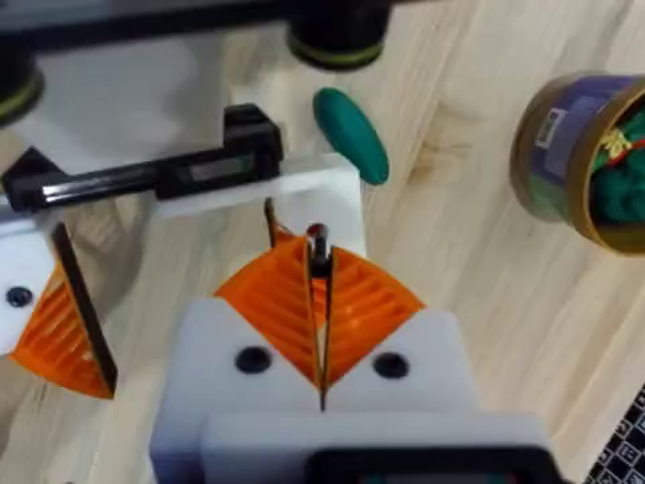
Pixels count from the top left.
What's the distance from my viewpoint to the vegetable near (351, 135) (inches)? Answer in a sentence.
The camera is separated from the vegetable near (351, 135) by 14.5 inches.

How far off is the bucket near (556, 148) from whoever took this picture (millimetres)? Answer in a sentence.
The bucket near (556, 148) lies at roughly 389 millimetres from the camera.

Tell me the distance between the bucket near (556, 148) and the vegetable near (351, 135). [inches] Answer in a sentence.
The straight-line distance between the bucket near (556, 148) and the vegetable near (351, 135) is 6.4 inches.

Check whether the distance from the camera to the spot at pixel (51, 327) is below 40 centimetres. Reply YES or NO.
YES.

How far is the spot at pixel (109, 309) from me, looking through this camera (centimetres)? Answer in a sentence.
Along the camera's viewing axis, the spot at pixel (109, 309) is 40.0 centimetres out.

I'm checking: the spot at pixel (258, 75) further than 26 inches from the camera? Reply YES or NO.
NO.

